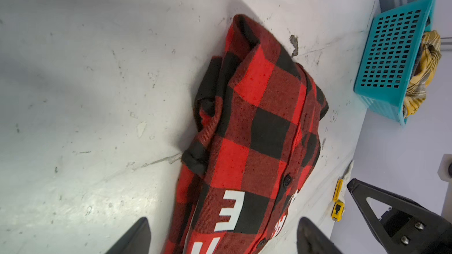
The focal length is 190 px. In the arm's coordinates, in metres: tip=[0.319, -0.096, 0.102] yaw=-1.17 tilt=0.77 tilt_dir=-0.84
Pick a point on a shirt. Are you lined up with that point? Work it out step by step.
Shirt: pixel (253, 133)
Spot straight below the gripper: (149, 165)
Error right in the image ≈ 0.081 m
Error up in the image ≈ 0.018 m
Image right, in the arm's axes = (cos(yaw), sin(yaw)) = (cos(-1.17), sin(-1.17)) = (0.390, -0.921)
Image up, in the arm's axes = (-sin(yaw), cos(yaw)) = (0.921, 0.390)
Move = error right * image right + error up * image up = 0.081 * (0.390, -0.921) + 0.018 * (0.921, 0.390) = (0.048, -0.068) m
Target = tip + move = (0.319, -0.096) + (0.048, -0.068) = (0.367, -0.164) m
Distance to move = sqrt(0.048^2 + (-0.068)^2) = 0.083 m
Lined up (within 0.02 m)? 0.083 >= 0.02, so no
